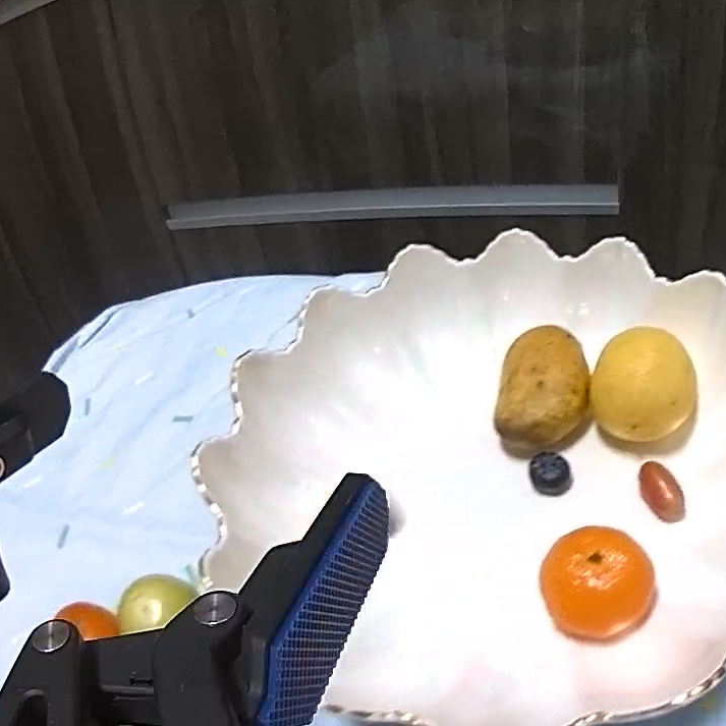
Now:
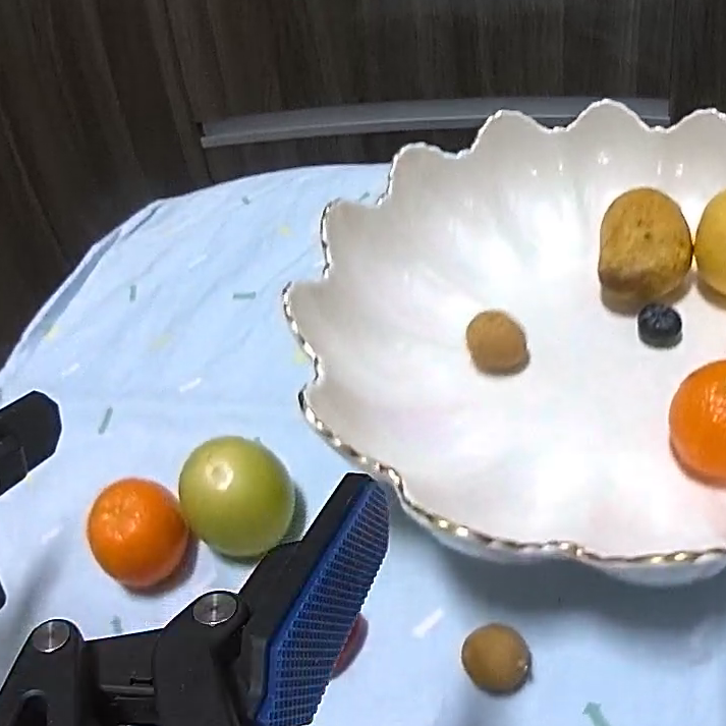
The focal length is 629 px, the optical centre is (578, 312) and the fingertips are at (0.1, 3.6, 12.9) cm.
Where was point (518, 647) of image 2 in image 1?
out of view
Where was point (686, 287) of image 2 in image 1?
[584, 429]
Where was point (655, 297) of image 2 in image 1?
[546, 445]
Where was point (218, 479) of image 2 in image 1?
[148, 615]
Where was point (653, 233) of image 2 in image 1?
[545, 381]
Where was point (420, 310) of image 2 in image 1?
[323, 454]
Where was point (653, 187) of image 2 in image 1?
[556, 325]
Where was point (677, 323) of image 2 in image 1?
[566, 472]
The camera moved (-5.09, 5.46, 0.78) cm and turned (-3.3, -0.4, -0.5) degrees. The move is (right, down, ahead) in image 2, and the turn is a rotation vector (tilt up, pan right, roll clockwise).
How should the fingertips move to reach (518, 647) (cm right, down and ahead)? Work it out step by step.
In image 1: out of view, so can't triangulate
Depth by eye ≈ 18.1 cm
Right of the camera ≈ -1.9 cm
Down from the camera ≈ 10.7 cm
Offset = (right, down, depth) − fingertips = (-1.9, 10.7, 18.1) − (0.1, 3.6, 12.9) = (-2.0, 7.1, 5.2) cm
Would the fingertips close on that exact spot? no
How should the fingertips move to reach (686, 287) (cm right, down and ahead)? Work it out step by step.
In image 1: (584, 429)
Lens distortion: small
Corrected for the turn = (584, 429) rotated by (3.3, 0.4, 0.5) degrees = (587, 392)
Parallax in y = 392 − 287 = 105 px
Pixels from centre = 392 − 312 = 80 px
Depth = (focal length × move down − pixels from centre × move ahead) ÷ parallax = (629 × 5.46 − 80 × 0.78) ÷ 105 = (3434.34 − 62.4) ÷ 105 = 3371.94 ÷ 105 = 32.1 cm
Right of the camera = (x − centre x) × depth ÷ focal length = (686 − 578) × 32.1 ÷ 629 = 5.5 cm
Down from the camera = (y − centre y) × depth ÷ focal length = (287 − 312) × 32.1 ÷ 629 = -1.3 cm
Offset = (right, down, depth) − fingertips = (5.5, -1.3, 32.1) − (0.1, 3.6, 12.9) = (5.4, -4.9, 19.2) cm
Would the fingertips close on that exact spot? no
